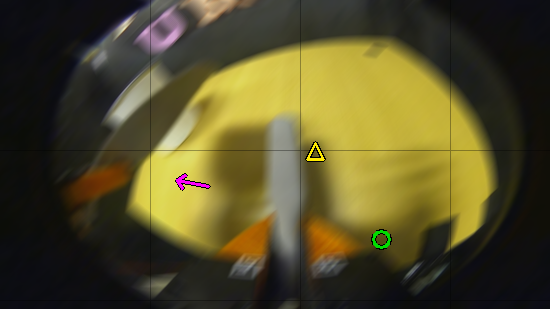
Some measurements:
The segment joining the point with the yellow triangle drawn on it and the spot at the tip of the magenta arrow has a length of 32 centimetres.
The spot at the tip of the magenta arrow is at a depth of 33 centimetres.
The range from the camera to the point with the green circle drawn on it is 14 centimetres.
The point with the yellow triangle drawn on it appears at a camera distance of 24 centimetres.
